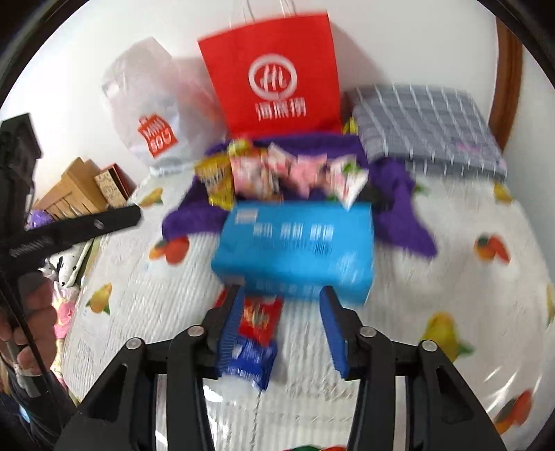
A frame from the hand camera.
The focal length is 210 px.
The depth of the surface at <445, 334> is 15.8 centimetres.
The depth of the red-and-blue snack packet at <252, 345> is 18.4 centimetres.
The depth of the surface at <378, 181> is 29.9 centimetres.
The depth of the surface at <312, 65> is 27.1 centimetres.
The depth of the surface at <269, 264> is 18.9 centimetres.
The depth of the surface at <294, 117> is 35.8 centimetres.
